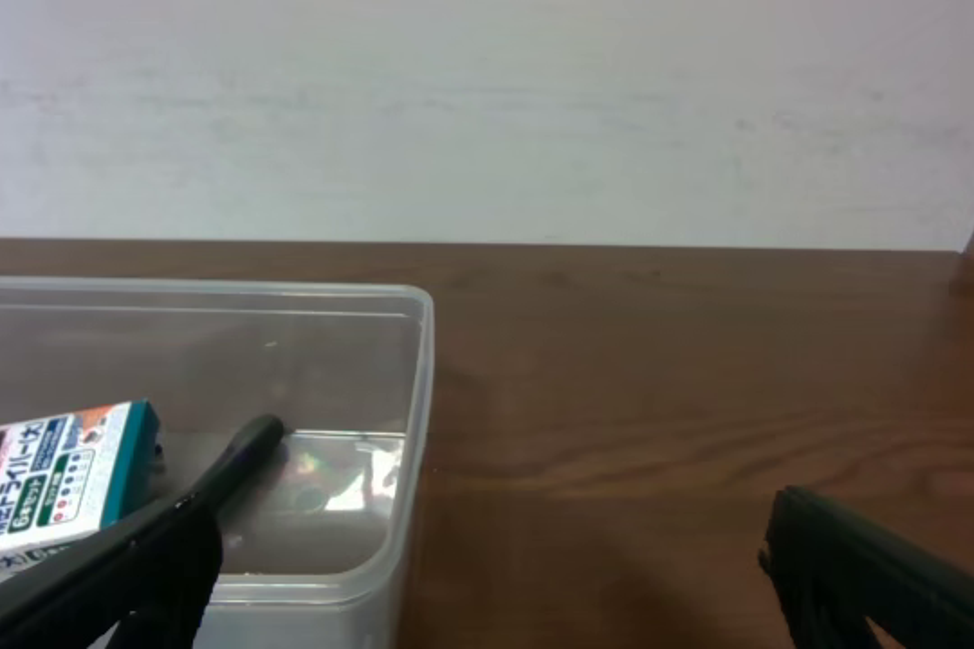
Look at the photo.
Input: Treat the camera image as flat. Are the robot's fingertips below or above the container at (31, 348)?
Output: The robot's fingertips appear below the container at (31, 348) in the camera image.
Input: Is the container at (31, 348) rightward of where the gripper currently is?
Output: No
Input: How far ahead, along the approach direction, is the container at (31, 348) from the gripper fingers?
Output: Close to 0.218 meters.
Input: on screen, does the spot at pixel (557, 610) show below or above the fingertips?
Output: The spot at pixel (557, 610) appears below the fingertips in the image.
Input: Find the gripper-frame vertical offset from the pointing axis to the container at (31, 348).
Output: It's 0.079 meters down.
